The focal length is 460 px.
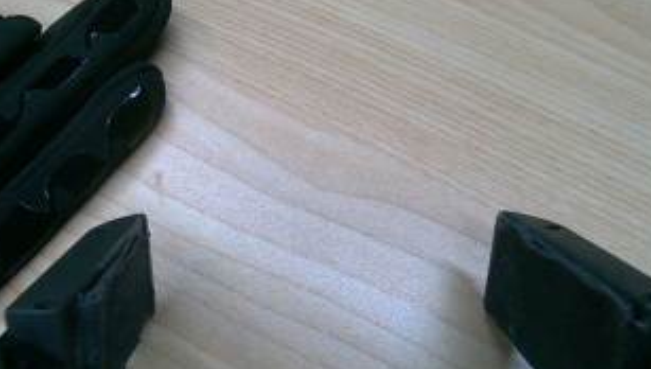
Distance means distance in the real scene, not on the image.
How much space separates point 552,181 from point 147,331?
0.11 meters

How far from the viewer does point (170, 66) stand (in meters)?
0.14

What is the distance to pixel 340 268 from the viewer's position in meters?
0.11

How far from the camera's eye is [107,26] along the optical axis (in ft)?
0.41

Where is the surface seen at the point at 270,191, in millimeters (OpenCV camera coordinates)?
(-15, 2, 120)

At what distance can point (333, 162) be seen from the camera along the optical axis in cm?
12.7

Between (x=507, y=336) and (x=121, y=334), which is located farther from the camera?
(x=507, y=336)

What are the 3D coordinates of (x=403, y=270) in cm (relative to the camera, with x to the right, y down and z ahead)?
(1.9, 2.1, 11.2)

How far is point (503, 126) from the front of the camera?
141 mm

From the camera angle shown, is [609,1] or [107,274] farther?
[609,1]

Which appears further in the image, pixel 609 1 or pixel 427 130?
pixel 609 1

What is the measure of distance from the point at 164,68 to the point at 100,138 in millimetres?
37

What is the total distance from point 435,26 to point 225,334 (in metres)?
0.12

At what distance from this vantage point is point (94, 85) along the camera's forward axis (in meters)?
0.12

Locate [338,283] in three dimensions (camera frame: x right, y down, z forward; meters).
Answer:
(0.003, 0.023, 0.108)

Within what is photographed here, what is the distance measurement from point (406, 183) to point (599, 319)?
0.209 ft

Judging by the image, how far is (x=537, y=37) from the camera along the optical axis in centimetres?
16.4

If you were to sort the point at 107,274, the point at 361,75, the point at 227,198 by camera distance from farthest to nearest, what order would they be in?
the point at 361,75 > the point at 227,198 > the point at 107,274

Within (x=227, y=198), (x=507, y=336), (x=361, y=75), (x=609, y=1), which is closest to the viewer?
(x=507, y=336)

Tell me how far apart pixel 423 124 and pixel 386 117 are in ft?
0.03

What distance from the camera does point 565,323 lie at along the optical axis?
0.07 meters

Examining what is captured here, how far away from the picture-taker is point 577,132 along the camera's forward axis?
0.14 meters

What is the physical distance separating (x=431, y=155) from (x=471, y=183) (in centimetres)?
1.3
